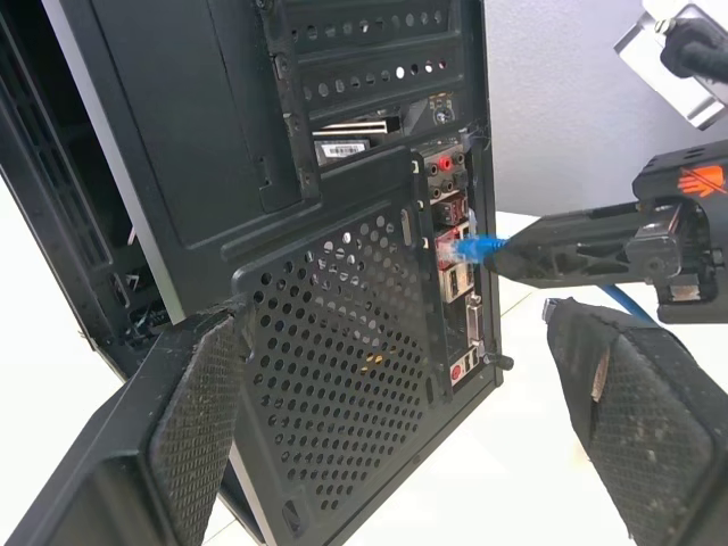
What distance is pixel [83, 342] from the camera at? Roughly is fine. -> 20 in
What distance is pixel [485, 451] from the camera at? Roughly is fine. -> 11 in
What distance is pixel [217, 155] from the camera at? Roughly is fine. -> 6 in
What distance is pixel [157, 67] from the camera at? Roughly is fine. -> 5 in
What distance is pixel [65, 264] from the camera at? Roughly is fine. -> 17 in
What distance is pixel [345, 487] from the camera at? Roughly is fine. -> 9 in
